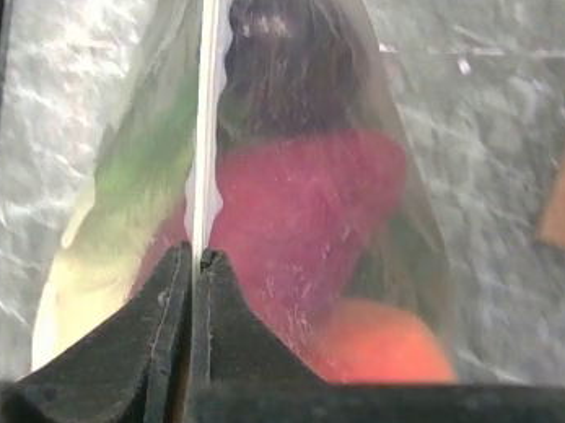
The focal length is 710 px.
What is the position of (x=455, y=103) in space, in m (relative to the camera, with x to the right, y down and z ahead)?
(0.091, -0.058, 0.383)

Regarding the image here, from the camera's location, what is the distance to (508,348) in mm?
370

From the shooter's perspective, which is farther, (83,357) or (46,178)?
(46,178)

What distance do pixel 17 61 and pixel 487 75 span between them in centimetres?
26.0

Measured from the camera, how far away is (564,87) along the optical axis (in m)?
0.384

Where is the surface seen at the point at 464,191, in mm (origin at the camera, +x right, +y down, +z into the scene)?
(94, -11, 378)

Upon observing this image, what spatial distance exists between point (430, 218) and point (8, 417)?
0.351 m

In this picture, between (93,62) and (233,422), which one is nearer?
(233,422)

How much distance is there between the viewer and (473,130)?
382 millimetres

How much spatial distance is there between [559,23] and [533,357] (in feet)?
0.580

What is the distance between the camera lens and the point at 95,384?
7.9cm

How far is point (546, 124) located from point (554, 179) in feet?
0.098

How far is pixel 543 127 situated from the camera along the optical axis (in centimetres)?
38.2

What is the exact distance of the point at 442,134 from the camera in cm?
38.2

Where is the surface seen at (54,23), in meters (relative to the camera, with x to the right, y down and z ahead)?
(-0.130, -0.107, 0.388)

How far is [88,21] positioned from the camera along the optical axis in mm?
388

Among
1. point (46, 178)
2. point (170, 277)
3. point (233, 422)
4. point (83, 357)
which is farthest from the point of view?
point (46, 178)

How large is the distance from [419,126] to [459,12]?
2.66 inches

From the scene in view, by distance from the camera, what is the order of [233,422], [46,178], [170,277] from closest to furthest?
1. [233,422]
2. [170,277]
3. [46,178]

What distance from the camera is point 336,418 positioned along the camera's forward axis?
3.3 centimetres

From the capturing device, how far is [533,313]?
1.221ft

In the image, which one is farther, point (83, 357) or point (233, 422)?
point (83, 357)

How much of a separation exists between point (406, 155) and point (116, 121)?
0.507ft
